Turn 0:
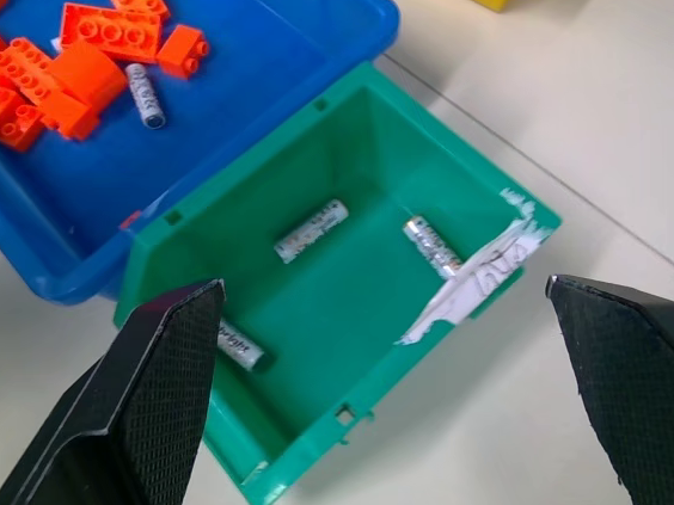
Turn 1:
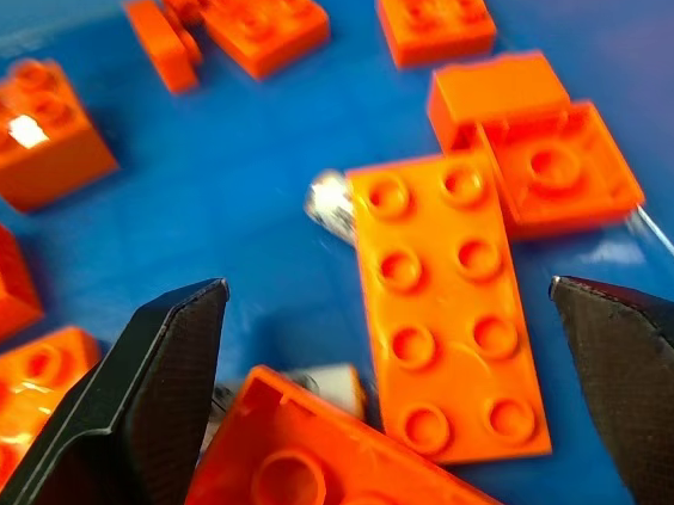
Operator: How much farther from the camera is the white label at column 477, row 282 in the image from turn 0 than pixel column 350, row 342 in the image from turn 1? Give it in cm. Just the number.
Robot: 8.3
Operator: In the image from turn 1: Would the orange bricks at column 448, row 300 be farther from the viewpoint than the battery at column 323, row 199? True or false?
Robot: false
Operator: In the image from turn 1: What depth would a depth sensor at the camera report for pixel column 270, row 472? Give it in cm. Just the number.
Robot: 8.4
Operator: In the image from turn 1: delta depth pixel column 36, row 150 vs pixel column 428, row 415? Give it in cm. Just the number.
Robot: 3.0
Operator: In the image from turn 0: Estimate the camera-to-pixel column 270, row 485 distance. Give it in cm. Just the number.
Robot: 17.1
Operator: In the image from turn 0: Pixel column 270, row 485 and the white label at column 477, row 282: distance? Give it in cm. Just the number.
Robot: 11.1
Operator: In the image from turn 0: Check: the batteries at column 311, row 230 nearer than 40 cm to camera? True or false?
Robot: true
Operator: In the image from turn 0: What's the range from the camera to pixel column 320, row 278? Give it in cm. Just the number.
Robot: 25.8
